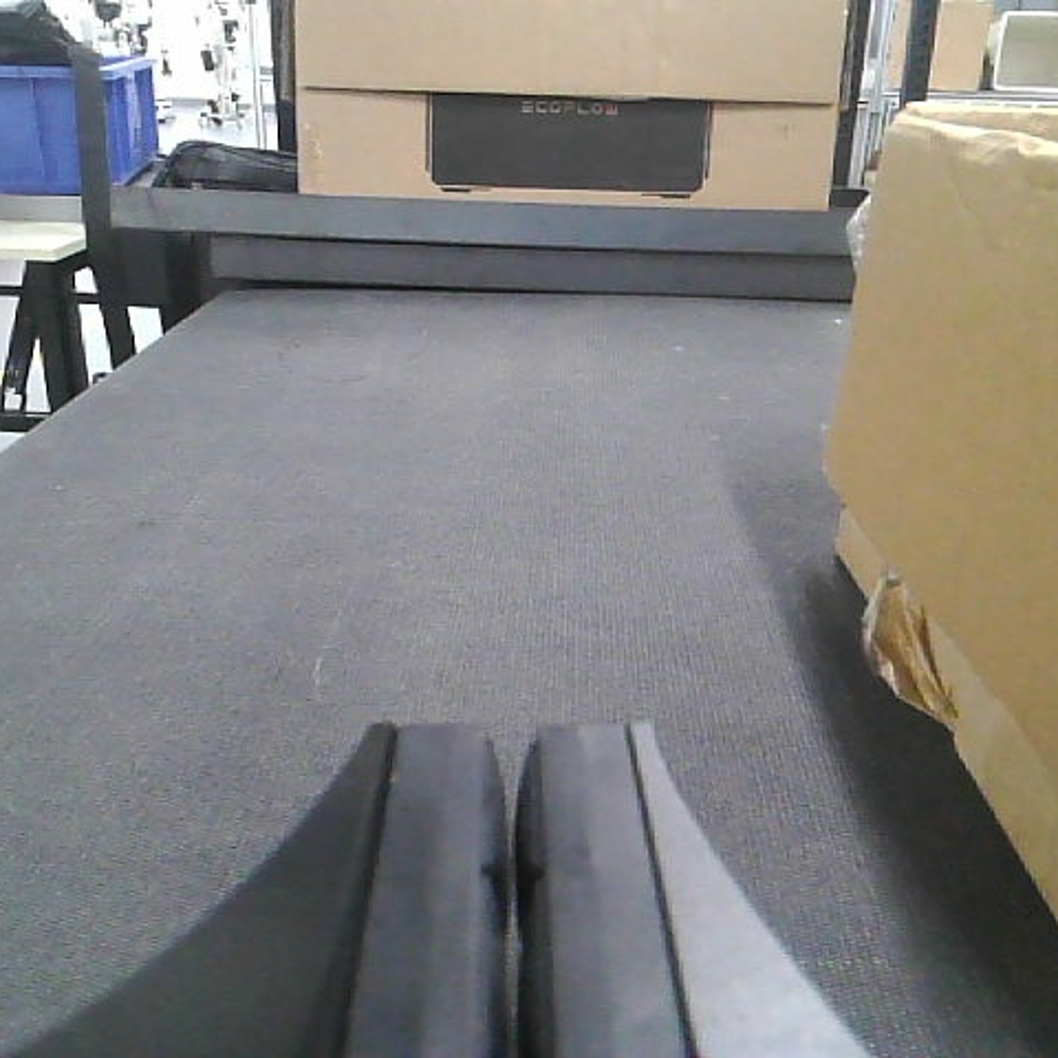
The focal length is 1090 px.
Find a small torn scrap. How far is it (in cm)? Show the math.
Pixel: (898, 649)
Endpoints: (878, 582), (919, 708)
Apparent size = sqrt((919 - 878)^2 + (708 - 582)^2) = 133 px
True size ≈ 4.6 cm
Distance from the camera = focal length * true size / apparent size = 1090 * 4.6 / 133 = 37.7 cm
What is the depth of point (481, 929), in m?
0.075
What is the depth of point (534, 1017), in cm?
6.8
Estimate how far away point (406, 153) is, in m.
0.911
